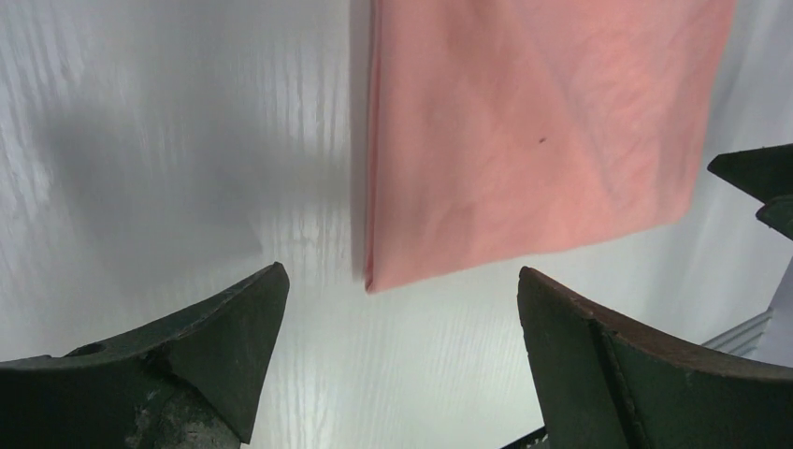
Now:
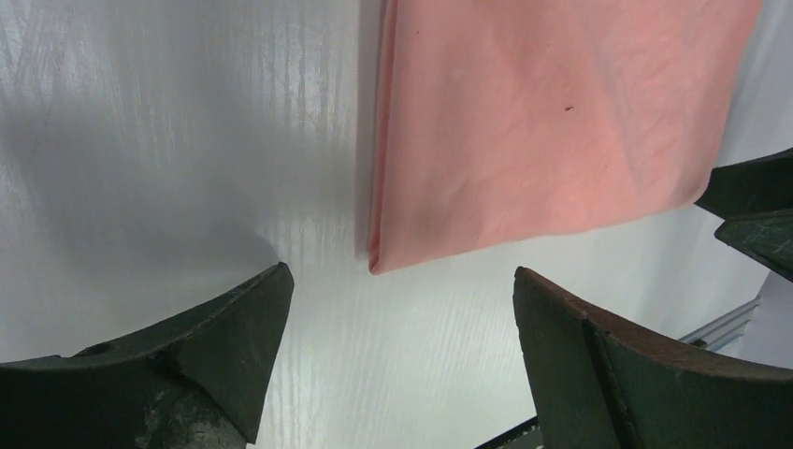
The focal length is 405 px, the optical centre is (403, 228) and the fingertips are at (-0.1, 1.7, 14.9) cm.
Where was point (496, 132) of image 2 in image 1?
[476, 163]
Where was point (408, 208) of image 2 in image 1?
[398, 233]
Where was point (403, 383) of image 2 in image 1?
[403, 395]
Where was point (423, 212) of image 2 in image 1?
[412, 237]
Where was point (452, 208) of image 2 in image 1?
[439, 232]
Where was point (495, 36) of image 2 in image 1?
[470, 82]
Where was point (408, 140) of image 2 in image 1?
[395, 173]
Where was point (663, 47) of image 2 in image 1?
[633, 79]
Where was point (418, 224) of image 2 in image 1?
[408, 248]
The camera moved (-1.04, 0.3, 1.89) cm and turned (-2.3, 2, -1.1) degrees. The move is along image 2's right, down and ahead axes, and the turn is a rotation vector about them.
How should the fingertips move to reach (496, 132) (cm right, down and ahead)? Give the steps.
In image 1: (476, 163)
Lens distortion: small
Corrected for the turn = (476, 163) rotated by (2.3, -2, 1.1) degrees = (463, 148)
Shift in x = 463 - 496 = -33 px
Pixels from centre = 463 - 403 = 60 px
Depth = (focal length × move right - pixels from centre × move ahead) / shift = (405 × (-1.04) - 60 × 1.89) / (-33) = (-421.2 - 113.4) / (-33) = -534.6 / (-33) = 16.2 cm
Right of the camera = (x - centre x) × depth / focal length = (496 - 403) × 16.2 / 405 = 3.7 cm
Down from the camera = (y - centre y) × depth / focal length = (132 - 228) × 16.2 / 405 = -3.8 cm
From the fingertips = (right, down, depth) - fingertips = (3.7, -3.8, 16.2) - (-0.1, 1.7, 14.9) = (3.8, -5.5, 1.3) cm
Between the fingers? no
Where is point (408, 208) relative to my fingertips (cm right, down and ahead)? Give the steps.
In image 1: (398, 233)
Lens distortion: small
Corrected for the turn = (398, 233) rotated by (2.3, -2, 1.1) degrees = (384, 217)
Shift in x = 384 - 408 = -24 px
Pixels from centre = 384 - 403 = -19 px
Depth = (focal length × move right - pixels from centre × move ahead) / shift = (405 × (-1.04) - (-19) × 1.89) / (-24) = (-421.2 - (-35.91)) / (-24) = -385.29 / (-24) = 16.1 cm
Right of the camera = (x - centre x) × depth / focal length = (408 - 403) × 16.1 / 405 = 0.2 cm
Down from the camera = (y - centre y) × depth / focal length = (208 - 228) × 16.1 / 405 = -0.8 cm
From the fingertips = (right, down, depth) - fingertips = (0.2, -0.8, 16.1) - (-0.1, 1.7, 14.9) = (0.3, -2.5, 1.2) cm
Between the fingers? no
